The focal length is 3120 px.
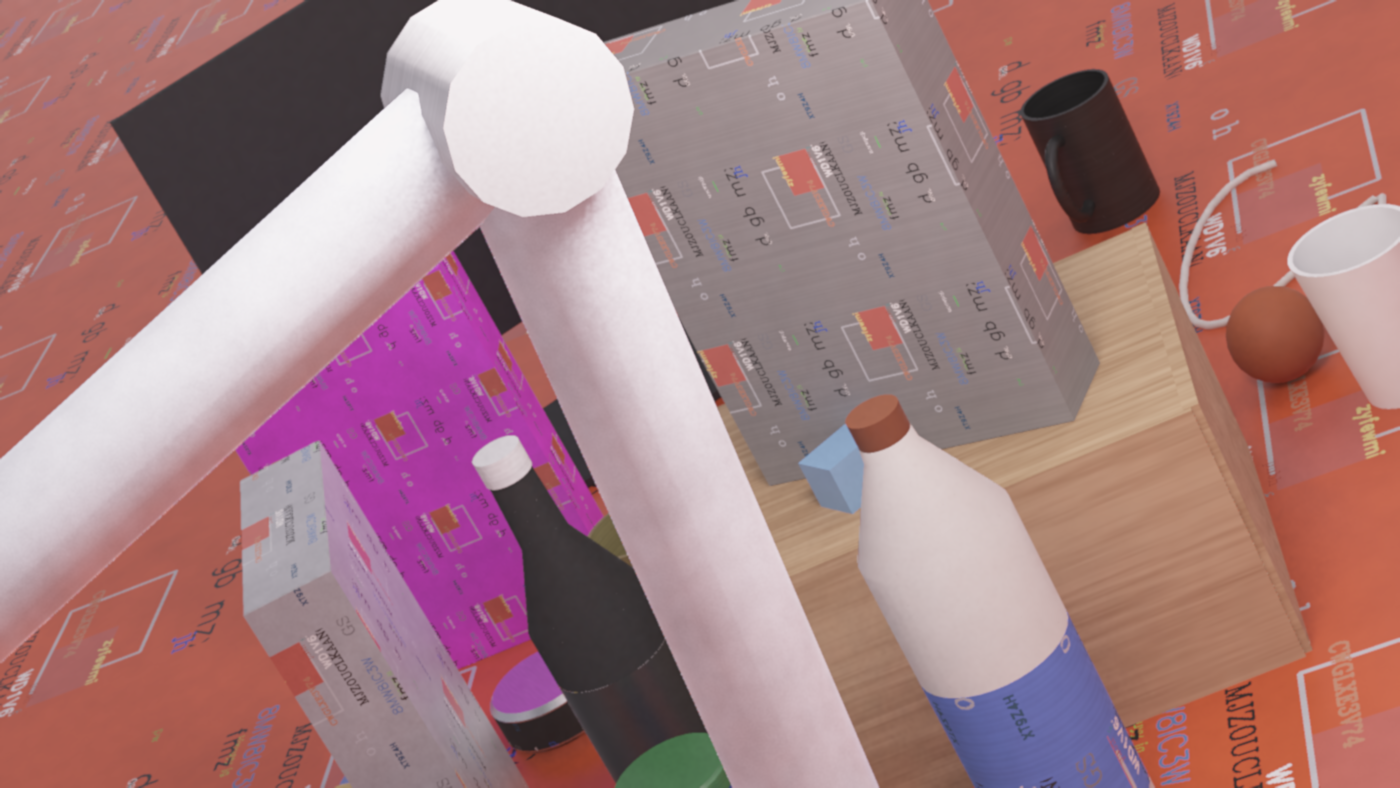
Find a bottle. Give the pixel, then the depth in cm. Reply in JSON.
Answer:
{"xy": [589, 620], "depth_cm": 183.4}

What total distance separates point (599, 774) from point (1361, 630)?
1.753 ft

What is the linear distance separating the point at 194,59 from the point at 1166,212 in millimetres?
2076

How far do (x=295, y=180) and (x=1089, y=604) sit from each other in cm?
84.5

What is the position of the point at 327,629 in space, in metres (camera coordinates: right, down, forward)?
(-0.215, 0.136, 1.806)

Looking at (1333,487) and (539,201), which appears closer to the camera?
(539,201)

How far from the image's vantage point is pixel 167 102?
233.9cm

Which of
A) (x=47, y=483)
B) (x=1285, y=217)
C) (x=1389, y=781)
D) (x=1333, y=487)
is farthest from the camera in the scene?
(x=1285, y=217)

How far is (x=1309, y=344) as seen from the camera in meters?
2.07

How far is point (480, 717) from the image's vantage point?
203.8cm

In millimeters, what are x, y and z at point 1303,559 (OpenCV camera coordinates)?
(368, 101, 1907)

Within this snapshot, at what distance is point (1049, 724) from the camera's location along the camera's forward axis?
1652 millimetres

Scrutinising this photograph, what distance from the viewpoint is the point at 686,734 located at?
5.910 feet

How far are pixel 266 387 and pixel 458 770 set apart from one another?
1.926 ft

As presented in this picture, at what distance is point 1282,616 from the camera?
180.7cm

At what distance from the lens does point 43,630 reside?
8.961 ft

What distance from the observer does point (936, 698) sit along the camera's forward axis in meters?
1.66

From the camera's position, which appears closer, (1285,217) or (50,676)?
(1285,217)
